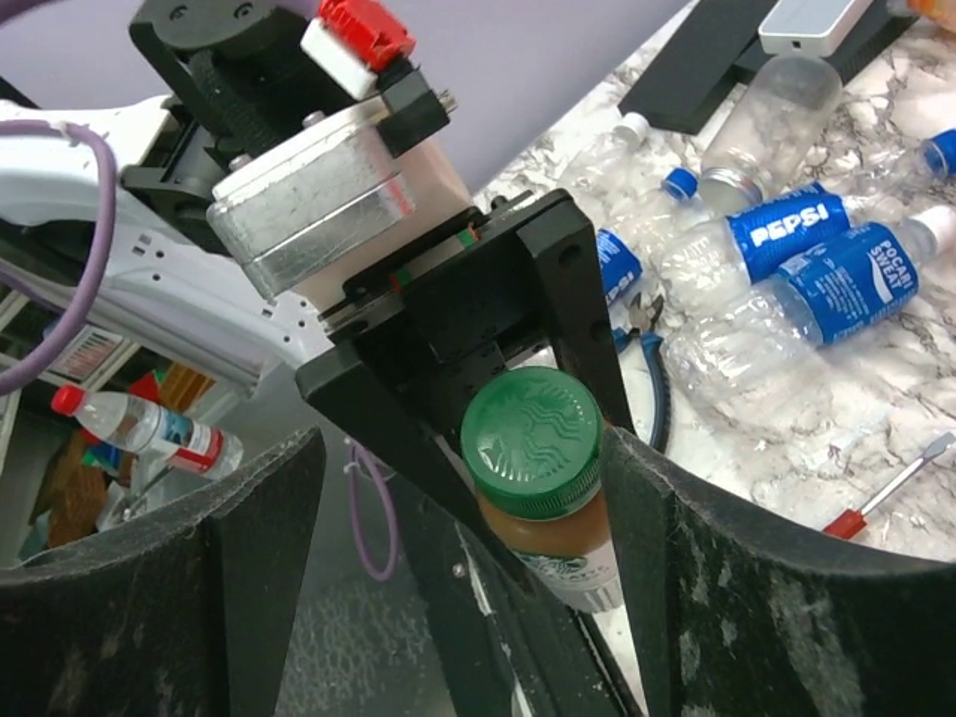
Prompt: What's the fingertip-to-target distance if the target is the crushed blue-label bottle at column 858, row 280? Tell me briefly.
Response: 14.0 in from the fingertips.

